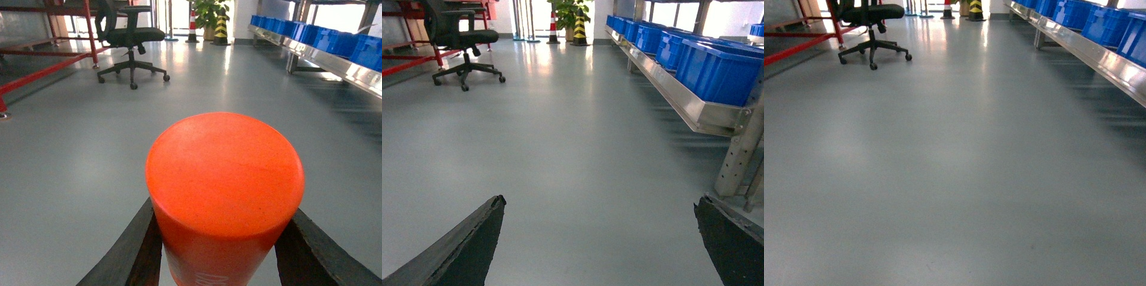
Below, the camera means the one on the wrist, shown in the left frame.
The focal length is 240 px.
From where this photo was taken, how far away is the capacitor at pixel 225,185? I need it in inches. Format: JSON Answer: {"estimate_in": 2.5}
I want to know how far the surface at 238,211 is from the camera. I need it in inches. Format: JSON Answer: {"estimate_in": 2.4}
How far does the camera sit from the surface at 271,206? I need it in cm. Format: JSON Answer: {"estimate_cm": 6.2}
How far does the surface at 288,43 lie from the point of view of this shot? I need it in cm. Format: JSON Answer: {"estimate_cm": 233.8}
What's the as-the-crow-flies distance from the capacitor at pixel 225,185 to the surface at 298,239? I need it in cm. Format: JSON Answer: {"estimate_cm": 2.9}
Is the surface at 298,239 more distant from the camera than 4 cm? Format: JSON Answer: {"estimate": true}
